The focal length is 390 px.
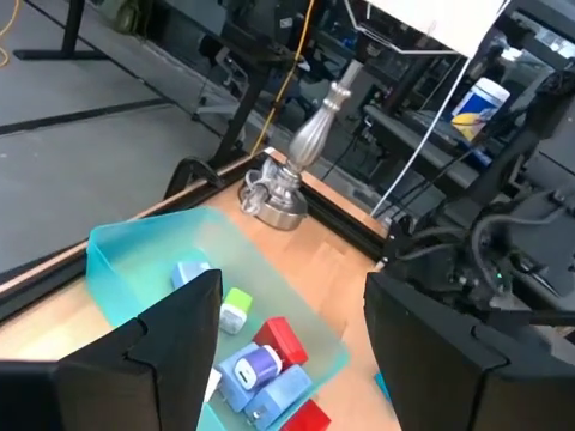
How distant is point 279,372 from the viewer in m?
0.386

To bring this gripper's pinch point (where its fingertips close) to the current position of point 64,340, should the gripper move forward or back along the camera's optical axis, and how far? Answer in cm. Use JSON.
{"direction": "forward", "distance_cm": 22.6}

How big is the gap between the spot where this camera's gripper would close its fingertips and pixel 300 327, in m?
0.355

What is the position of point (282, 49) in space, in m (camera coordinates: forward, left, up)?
(2.285, 0.037, 0.973)

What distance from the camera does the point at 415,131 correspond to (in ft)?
3.845

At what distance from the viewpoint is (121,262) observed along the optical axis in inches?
17.10

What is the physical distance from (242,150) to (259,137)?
323mm

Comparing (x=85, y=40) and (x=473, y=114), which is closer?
(x=473, y=114)

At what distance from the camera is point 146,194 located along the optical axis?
1.924 m

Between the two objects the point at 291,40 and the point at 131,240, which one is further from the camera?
the point at 291,40

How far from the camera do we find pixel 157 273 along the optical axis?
455mm

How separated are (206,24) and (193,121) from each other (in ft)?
3.297

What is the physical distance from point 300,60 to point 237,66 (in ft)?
1.680

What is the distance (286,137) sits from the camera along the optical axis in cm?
341.9

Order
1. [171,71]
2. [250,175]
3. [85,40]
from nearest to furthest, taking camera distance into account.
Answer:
[250,175], [85,40], [171,71]

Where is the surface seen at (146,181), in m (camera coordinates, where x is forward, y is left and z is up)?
(2.011, 0.752, 0.181)

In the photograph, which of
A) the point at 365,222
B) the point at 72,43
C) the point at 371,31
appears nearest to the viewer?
the point at 371,31

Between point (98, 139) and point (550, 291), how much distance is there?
2.094m

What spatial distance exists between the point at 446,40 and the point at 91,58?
2990 mm

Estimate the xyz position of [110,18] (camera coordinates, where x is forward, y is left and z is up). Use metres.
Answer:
(3.374, 1.598, 1.782)

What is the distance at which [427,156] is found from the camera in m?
1.080

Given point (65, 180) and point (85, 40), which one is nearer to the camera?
point (65, 180)

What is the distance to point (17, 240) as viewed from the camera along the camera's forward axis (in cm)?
134.6

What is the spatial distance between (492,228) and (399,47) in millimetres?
284

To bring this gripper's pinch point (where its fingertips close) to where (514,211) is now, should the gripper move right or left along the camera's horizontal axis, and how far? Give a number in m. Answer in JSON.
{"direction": "right", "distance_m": 0.238}

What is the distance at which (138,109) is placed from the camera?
100.49 inches

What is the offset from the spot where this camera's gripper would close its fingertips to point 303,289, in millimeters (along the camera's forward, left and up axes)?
(471, -22, -90)
